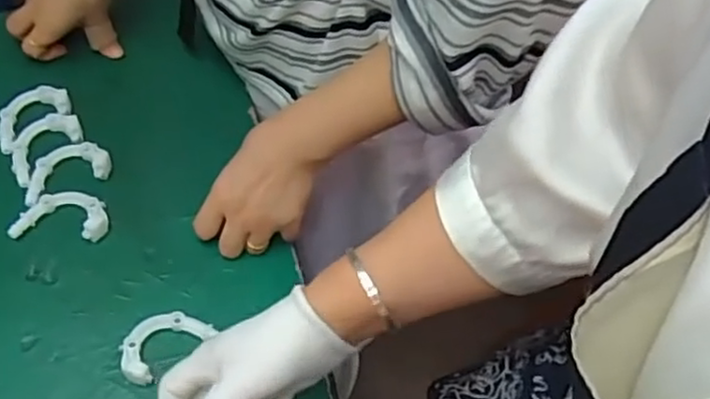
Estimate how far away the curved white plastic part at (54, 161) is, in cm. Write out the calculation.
Opposite edges: (27, 186), (110, 157)
Physical size ≈ 8.0 cm
Size in the image = √((110 − 27)² + (186 − 157)²) = 88 px
Focal length ≈ 700 px
Depth = focal length × physical size ÷ size in the image = 700 × 8.0 ÷ 88 = 63.6 cm
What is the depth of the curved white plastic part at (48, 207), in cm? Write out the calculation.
Opposite edges: (8, 227), (108, 231)
Physical size ≈ 8.7 cm
Size in the image = √((108 − 8)² + (231 − 227)²) = 100 px
Depth = focal length × physical size ÷ size in the image = 700 × 8.7 ÷ 100 = 60.9 cm
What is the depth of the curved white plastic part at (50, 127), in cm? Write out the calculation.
Opposite edges: (12, 172), (76, 116)
Physical size ≈ 7.9 cm
Size in the image = √((76 − 12)² + (172 − 116)²) = 85 px
Depth = focal length × physical size ÷ size in the image = 700 × 7.9 ÷ 85 = 65.1 cm
